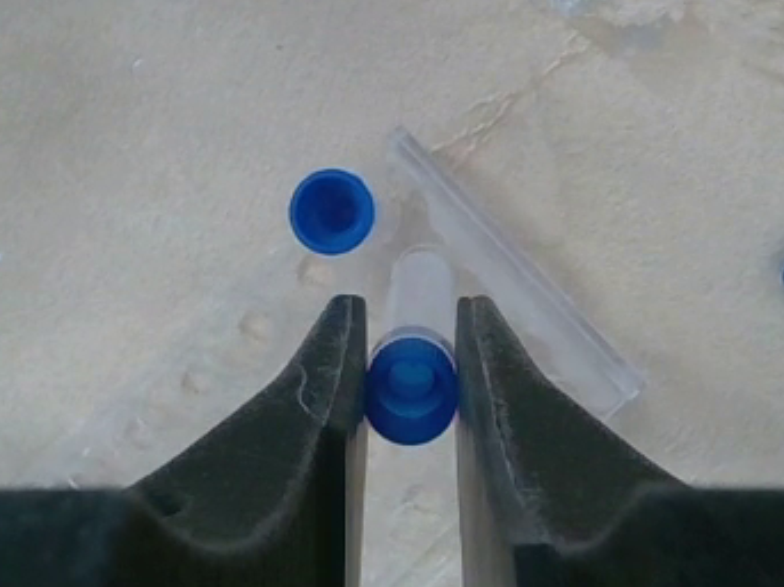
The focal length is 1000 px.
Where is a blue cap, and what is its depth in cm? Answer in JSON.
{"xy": [414, 375], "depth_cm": 12.6}
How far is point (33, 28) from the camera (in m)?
0.241
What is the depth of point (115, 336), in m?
0.239
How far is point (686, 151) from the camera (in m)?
0.243
